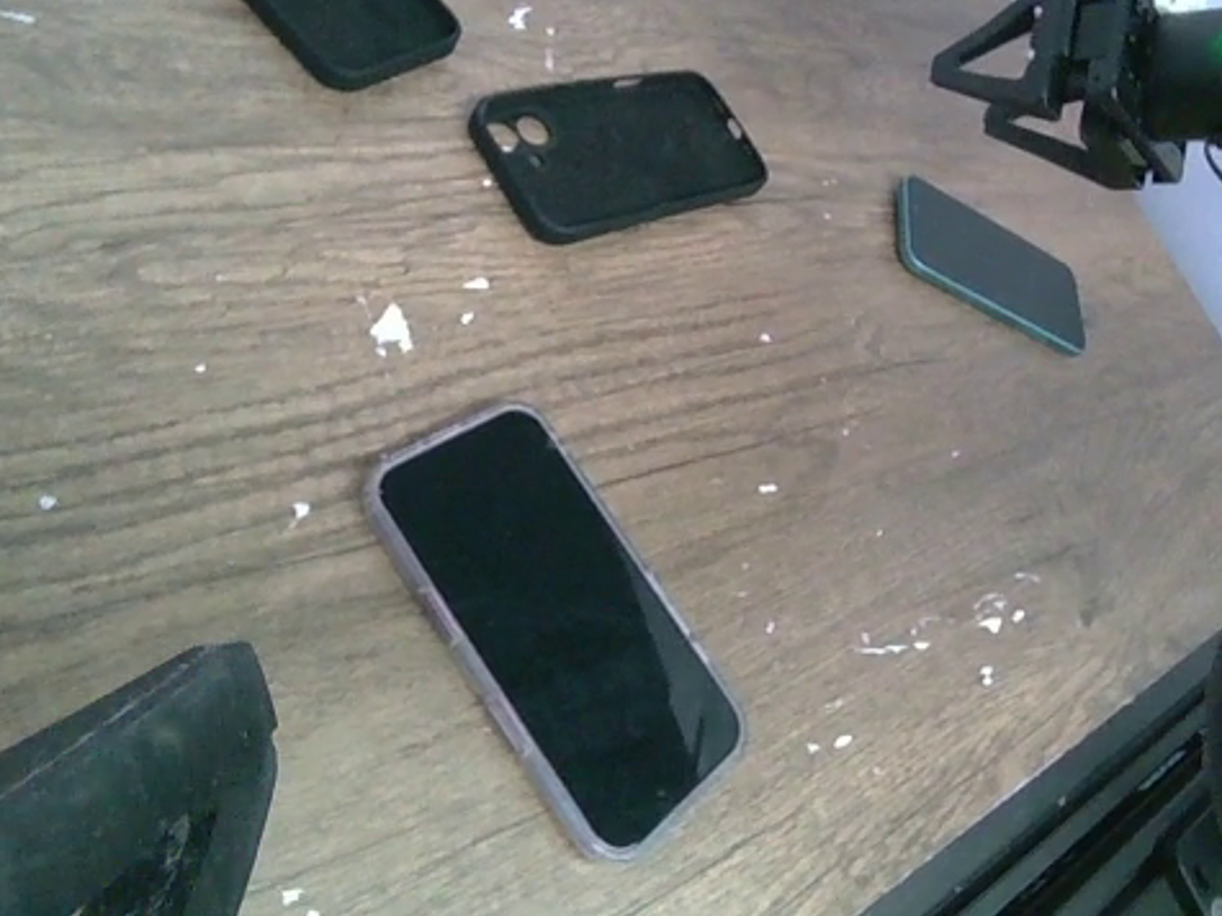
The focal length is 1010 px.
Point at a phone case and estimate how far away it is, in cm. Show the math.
Location: (423, 567)
Edges: (436, 436), (679, 809)
Apparent size = sqrt((679 - 436)^2 + (809 - 436)^2) = 445 px
Actual size ≈ 14.9 cm
Depth = focal length * actual size / apparent size = 1010 * 14.9 / 445 = 33.8 cm
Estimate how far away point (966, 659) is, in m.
0.448
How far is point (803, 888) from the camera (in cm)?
35.2
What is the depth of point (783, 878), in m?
0.349
